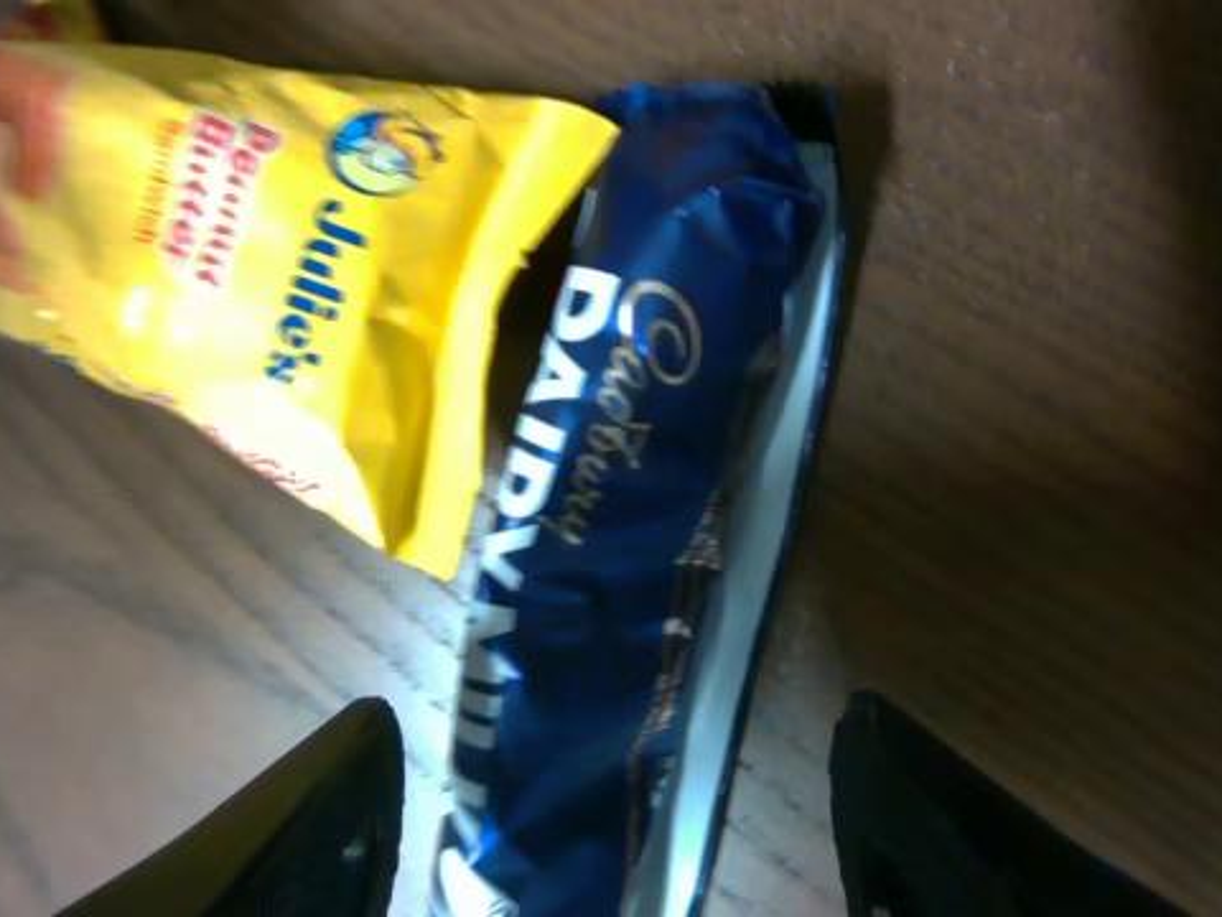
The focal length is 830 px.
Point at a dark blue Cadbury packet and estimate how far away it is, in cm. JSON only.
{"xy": [698, 227], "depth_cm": 9.4}
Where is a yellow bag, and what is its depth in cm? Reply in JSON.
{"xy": [245, 230], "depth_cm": 10.5}
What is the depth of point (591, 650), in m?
0.10
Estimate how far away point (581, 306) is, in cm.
9.6
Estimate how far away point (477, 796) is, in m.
0.10
